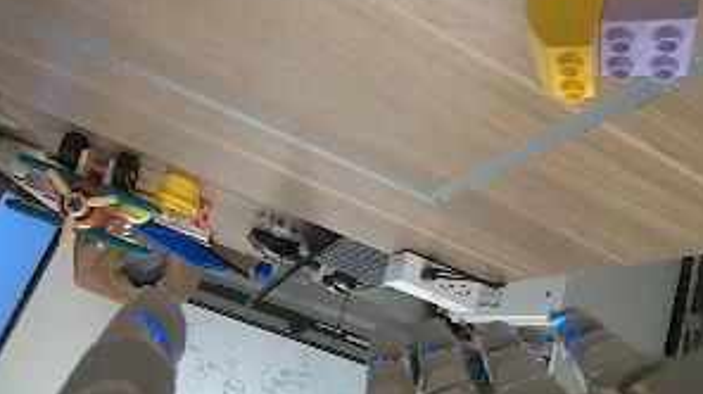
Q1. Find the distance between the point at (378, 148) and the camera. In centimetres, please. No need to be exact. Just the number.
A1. 52

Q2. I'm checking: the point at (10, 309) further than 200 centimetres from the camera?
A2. Nope

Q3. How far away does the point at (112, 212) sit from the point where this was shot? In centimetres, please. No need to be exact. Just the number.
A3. 99

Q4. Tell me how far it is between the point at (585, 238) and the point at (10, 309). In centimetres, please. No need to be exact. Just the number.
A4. 121

